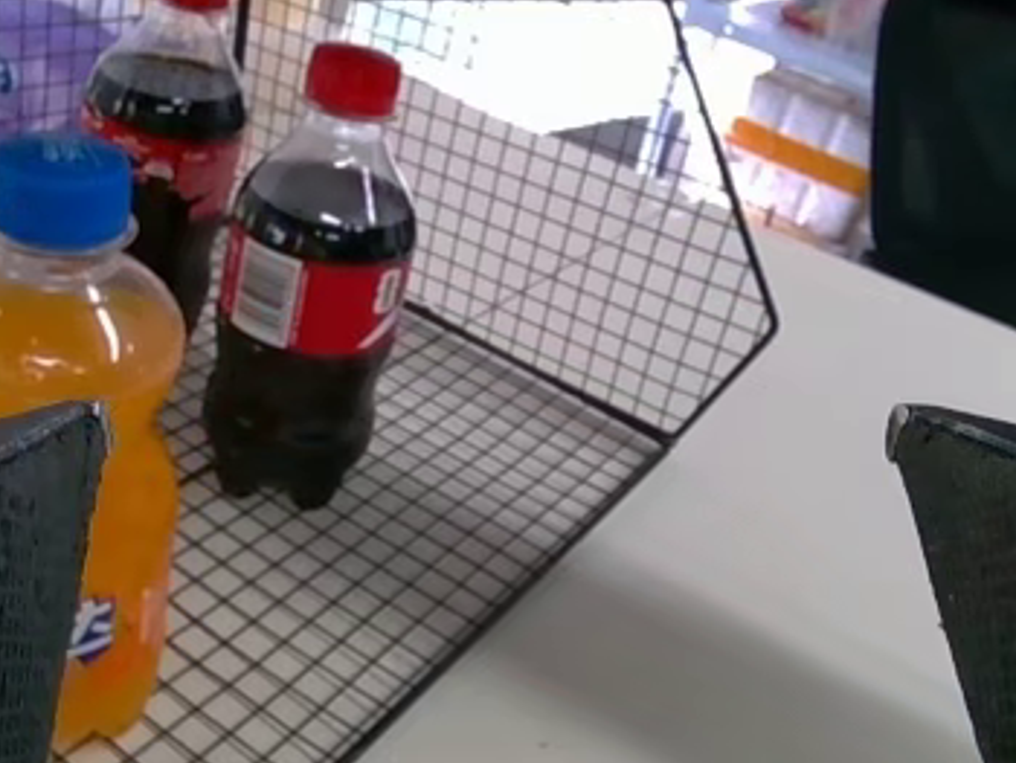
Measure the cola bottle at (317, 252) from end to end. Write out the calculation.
Physical size ≈ 14.3 cm
Endpoints: (265, 484), (363, 51)
Apparent size = sqrt((363 - 265)^2 + (484 - 51)^2) = 444 px
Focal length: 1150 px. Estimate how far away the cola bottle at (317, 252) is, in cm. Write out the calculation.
Distance = focal length * physical size / apparent size = 1150 * 14.3 / 444 = 37.0 cm
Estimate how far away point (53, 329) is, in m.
0.239
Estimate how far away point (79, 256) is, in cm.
23.5
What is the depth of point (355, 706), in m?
0.323
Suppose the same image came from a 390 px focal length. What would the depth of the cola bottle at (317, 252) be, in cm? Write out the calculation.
Distance = focal length * physical size / apparent size = 390 * 14.3 / 444 = 12.6 cm
